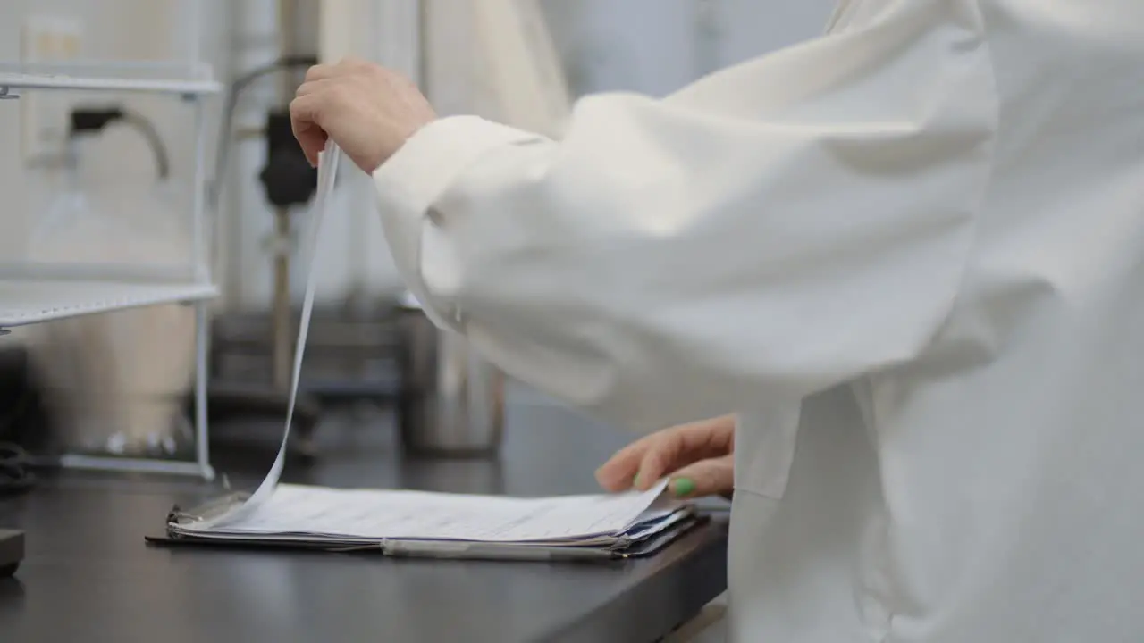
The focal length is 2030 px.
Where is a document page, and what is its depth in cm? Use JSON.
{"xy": [440, 516], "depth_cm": 118.0}
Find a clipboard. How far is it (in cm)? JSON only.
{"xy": [441, 553], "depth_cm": 109.4}
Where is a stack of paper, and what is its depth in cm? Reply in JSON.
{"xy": [425, 507], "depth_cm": 120.6}
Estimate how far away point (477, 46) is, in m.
1.556
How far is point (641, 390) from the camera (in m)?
0.906
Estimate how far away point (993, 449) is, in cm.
94.6
